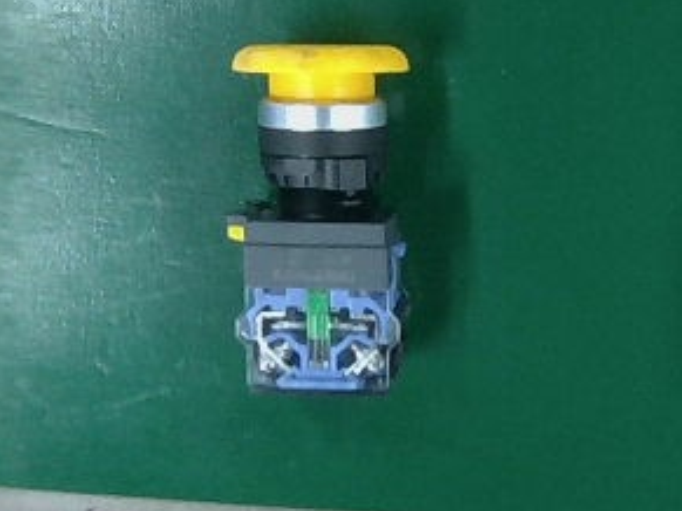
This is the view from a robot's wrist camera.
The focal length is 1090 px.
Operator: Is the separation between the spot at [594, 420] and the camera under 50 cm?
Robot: Yes.
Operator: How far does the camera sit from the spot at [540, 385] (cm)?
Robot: I'd estimate 26.9 cm.
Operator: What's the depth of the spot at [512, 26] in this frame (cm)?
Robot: It's 26.2 cm away.
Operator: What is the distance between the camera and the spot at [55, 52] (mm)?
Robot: Depth: 280 mm.
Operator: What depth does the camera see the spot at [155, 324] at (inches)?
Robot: Somewhere near 11.2 in.
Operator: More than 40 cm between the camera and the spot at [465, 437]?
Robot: No.
